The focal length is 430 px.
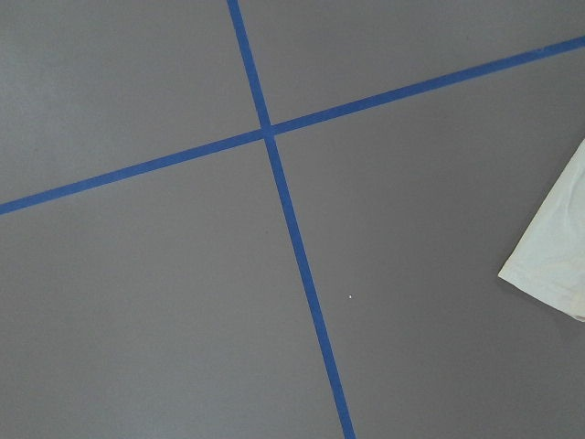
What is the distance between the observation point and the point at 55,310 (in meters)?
0.422

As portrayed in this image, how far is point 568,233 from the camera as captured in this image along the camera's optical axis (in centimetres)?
39.1

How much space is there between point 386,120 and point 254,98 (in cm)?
12.8

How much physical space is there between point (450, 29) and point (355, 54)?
0.301 feet

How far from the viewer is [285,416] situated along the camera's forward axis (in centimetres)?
40.9

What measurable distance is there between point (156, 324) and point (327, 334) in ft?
0.548

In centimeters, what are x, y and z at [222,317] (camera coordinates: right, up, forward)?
(-6.8, -9.3, 41.3)

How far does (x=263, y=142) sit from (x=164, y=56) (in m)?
0.130

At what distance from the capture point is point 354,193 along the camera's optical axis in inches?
15.98

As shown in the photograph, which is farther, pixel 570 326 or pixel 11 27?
pixel 11 27

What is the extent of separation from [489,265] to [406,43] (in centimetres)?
22.4

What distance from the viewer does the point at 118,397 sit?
418 millimetres

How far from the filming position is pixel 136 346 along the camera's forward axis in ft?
1.371

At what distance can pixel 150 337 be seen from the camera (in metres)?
0.417

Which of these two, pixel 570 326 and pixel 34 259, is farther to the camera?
pixel 34 259

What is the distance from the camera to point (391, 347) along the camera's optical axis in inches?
15.91

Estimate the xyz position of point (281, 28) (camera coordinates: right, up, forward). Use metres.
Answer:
(-0.011, 0.186, 0.410)

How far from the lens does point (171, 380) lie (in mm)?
416

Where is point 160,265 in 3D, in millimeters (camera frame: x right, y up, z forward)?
(-130, -43, 416)

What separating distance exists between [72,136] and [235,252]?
19.9 centimetres
